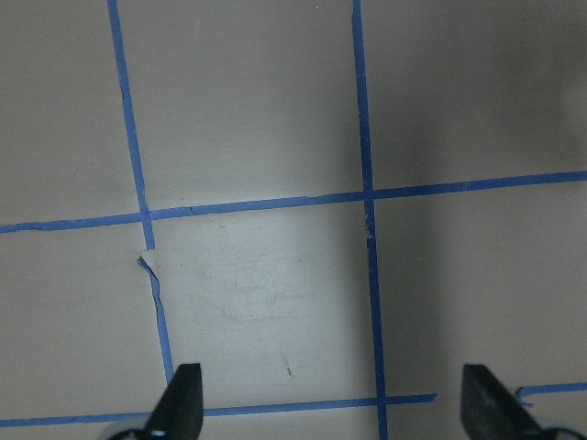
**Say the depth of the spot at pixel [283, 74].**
~42.8 centimetres.

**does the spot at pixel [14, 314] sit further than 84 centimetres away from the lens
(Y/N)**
N.

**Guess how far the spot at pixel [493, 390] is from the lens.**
~12.5 centimetres.

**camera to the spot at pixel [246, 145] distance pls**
~44.2 centimetres.

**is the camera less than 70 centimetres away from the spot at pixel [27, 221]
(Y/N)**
Y.

